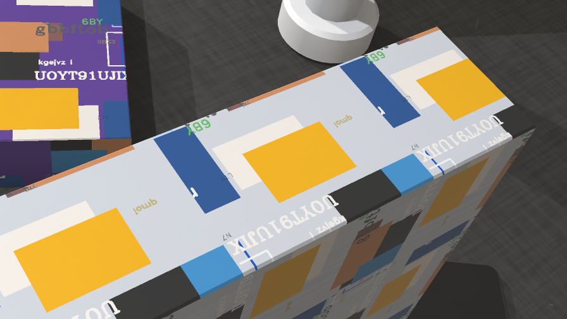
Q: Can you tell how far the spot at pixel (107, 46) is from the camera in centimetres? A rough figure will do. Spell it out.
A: fifty-eight centimetres
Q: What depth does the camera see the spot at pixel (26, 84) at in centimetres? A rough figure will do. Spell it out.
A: fifty-five centimetres
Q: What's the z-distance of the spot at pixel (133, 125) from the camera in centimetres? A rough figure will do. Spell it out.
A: sixty-one centimetres
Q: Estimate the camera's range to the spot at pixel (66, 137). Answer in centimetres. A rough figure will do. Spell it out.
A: fifty-three centimetres
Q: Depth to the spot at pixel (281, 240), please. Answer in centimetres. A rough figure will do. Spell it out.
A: twenty-three centimetres
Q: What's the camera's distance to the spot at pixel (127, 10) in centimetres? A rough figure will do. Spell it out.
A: sixty-nine centimetres
